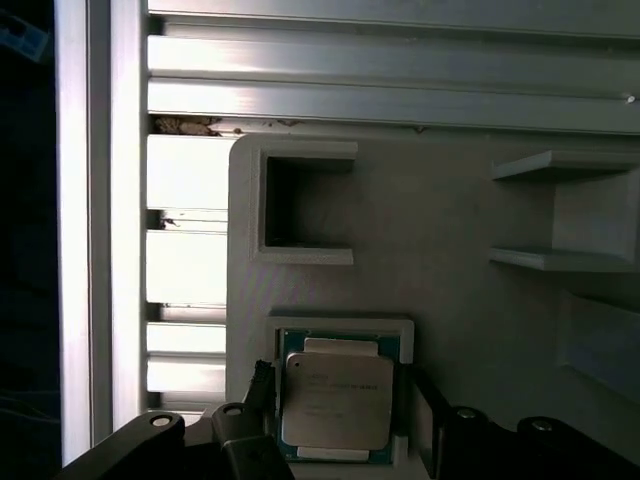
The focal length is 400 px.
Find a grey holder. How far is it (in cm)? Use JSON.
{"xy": [596, 204], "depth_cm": 14.0}
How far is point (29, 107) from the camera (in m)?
0.961
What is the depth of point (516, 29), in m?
0.163
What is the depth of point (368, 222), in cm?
16.2
